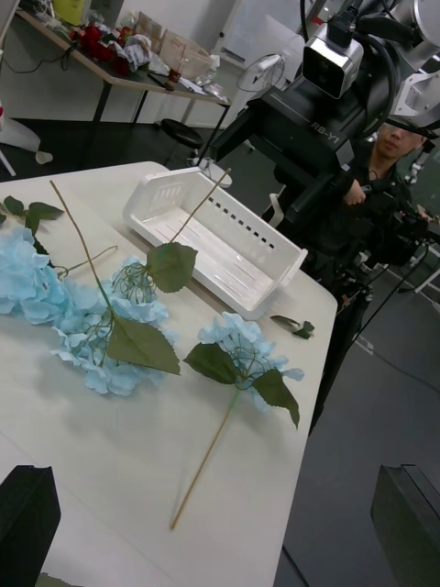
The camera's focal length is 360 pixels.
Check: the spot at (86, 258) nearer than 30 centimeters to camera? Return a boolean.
false

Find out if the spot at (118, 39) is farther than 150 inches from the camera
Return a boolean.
false

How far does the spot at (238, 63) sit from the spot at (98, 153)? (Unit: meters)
Around 2.084 meters.

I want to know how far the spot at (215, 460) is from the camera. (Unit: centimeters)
Somewhere near 48.6 centimeters.

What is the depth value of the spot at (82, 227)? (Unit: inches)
Around 27.9 inches.

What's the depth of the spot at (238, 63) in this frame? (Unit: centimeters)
Depth: 377.8 centimeters.

